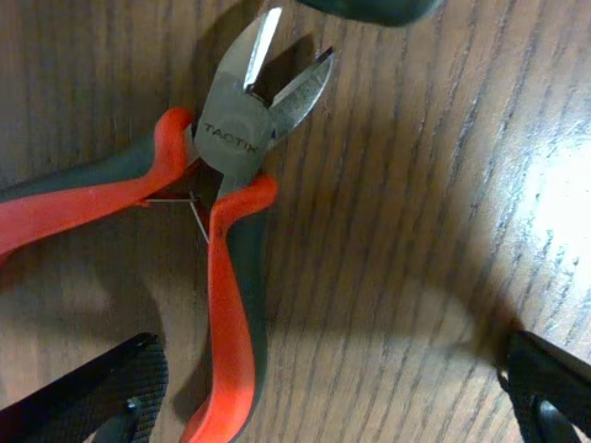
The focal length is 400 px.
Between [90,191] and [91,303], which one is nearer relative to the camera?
[90,191]

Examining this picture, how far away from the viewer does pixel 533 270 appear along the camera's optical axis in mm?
82

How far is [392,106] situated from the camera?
74 mm

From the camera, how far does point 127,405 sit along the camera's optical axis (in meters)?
0.09

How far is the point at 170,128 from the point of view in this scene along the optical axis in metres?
0.07

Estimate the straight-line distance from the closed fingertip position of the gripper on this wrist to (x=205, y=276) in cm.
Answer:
3.6

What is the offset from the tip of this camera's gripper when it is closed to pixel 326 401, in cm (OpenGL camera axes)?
(0.1, -1.3, -1.0)

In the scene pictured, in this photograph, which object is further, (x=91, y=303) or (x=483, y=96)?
(x=91, y=303)

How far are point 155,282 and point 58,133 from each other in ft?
0.12

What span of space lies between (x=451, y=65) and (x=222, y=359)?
0.247ft

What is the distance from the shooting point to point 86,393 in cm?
7.1

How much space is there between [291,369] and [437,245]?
4.9 centimetres

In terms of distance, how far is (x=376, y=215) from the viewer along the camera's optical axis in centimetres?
8.3

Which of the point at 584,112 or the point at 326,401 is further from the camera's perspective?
the point at 326,401

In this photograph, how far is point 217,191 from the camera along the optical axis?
85mm

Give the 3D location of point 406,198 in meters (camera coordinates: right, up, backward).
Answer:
(0.023, 0.005, -0.081)

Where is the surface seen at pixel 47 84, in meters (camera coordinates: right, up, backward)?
(-0.049, 0.027, -0.083)

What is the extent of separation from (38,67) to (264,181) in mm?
50

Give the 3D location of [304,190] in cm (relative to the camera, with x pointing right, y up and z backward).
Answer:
(0.2, 0.7, -8.3)

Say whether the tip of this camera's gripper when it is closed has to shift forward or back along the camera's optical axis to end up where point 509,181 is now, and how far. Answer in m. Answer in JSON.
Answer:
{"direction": "back", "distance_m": 0.019}

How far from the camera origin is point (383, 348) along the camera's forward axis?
0.313ft

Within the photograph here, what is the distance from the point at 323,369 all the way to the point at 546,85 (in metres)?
0.08

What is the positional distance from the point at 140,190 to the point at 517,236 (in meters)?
0.08

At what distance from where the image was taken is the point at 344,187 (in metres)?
0.08

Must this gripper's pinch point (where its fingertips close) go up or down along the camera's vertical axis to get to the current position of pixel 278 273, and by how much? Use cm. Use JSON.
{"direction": "up", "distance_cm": 2.3}
